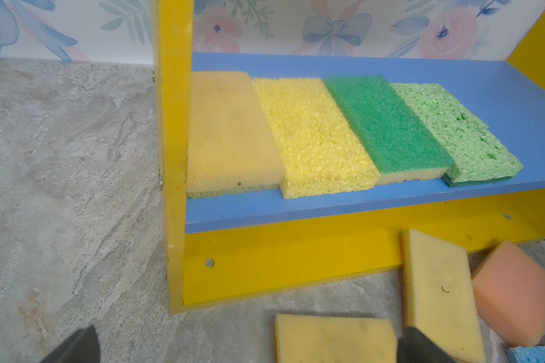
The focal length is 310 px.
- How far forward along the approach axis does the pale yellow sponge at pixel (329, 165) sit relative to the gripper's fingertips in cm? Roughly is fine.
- About 14 cm.
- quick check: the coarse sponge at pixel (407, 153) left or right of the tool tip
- Should be right.
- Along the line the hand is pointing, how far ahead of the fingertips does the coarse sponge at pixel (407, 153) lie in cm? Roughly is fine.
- About 16 cm.
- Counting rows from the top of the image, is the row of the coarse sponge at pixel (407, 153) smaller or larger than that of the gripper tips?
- The row number is smaller for the coarse sponge at pixel (407, 153).
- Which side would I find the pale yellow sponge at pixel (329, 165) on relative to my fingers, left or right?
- Right, that's it.
